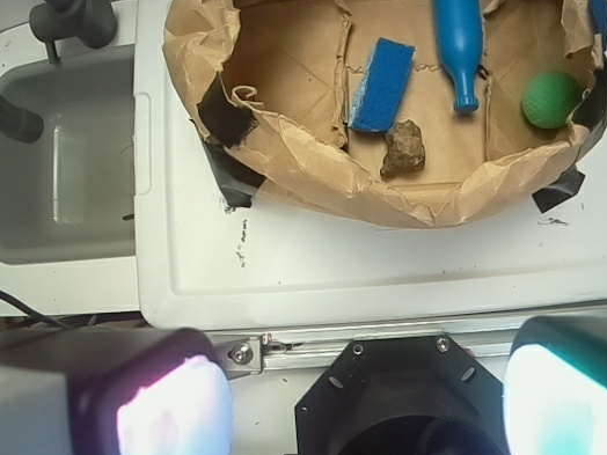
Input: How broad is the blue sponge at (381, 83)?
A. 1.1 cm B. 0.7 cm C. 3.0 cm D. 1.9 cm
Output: C.
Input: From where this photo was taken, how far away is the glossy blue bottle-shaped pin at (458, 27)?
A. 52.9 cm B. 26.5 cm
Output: B.
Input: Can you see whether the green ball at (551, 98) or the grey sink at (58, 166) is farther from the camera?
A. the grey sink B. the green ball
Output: A.
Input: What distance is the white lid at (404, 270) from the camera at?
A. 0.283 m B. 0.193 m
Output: A.
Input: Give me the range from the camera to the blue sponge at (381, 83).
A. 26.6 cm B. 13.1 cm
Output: A.
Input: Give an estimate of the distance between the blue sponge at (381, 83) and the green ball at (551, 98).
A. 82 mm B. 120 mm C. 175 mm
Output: B.
